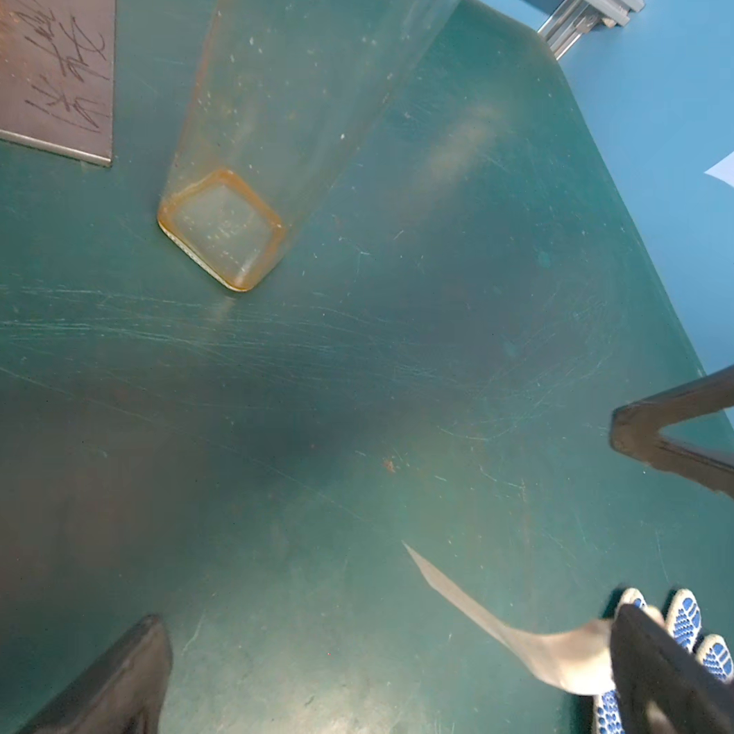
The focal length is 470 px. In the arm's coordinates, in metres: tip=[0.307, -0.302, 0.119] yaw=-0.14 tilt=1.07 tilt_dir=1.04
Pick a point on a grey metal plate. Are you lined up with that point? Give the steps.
Grey metal plate: at (16, 79)
Going straight down, the gripper lands at: (224, 616)
Error right in the picture ≈ -0.118 m
Error up in the picture ≈ 0.185 m
Picture right, in the arm's axes = (cos(yaw), sin(yaw)) = (cos(-0.14), sin(-0.14)) = (0.990, -0.140)
Picture up, in the arm's axes = (-sin(yaw), cos(yaw)) = (0.140, 0.990)
Move = error right · picture right + error up · picture up = -0.118 · (0.990, -0.140) + 0.185 · (0.140, 0.990) = (-0.091, 0.200) m
New position = tip + move = (0.307, -0.302) + (-0.091, 0.200) = (0.216, -0.102) m
Distance to move = √((-0.091)² + 0.200²) = 0.220 m
Lined up (within 0.02 m)? 0.220 ≥ 0.02, so no
